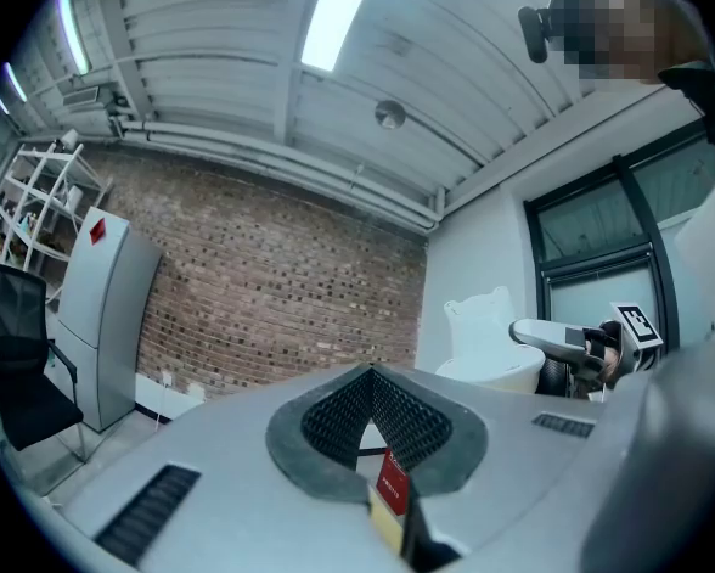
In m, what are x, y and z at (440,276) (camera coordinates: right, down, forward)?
(0.862, -0.095, 1.788)

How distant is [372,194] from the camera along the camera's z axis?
1.578m

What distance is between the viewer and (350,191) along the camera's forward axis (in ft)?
5.099

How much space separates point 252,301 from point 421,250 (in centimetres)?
184.8

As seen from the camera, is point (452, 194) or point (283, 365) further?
point (452, 194)

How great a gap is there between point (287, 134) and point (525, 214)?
87.73 inches

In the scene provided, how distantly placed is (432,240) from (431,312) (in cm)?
88.1

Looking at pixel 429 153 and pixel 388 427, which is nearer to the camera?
pixel 388 427

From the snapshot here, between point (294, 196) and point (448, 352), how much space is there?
6.702 ft

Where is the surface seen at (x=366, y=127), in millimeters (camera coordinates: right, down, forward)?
(61, -1350, 1236)

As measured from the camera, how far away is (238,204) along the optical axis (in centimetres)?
144.6

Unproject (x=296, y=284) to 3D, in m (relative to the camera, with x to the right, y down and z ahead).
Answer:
(-0.532, -0.018, 1.556)

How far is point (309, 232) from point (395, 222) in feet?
3.200

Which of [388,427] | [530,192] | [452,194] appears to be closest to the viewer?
[388,427]

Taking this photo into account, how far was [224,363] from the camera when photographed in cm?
126.8

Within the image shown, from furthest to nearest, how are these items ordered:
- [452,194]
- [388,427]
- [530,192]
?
[452,194] > [530,192] > [388,427]

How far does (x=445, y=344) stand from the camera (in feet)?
4.951

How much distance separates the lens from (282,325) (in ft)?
4.834

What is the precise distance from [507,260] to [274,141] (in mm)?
2280

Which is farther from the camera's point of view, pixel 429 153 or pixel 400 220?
pixel 400 220

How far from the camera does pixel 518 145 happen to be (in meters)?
0.933

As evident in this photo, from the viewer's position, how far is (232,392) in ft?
4.101

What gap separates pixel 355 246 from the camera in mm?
1795
